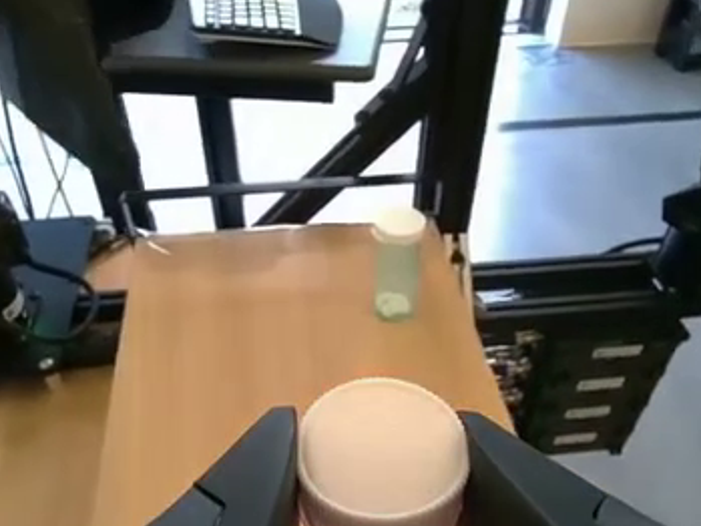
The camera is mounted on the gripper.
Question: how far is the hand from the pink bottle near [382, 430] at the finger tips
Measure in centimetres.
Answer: 0.7 centimetres

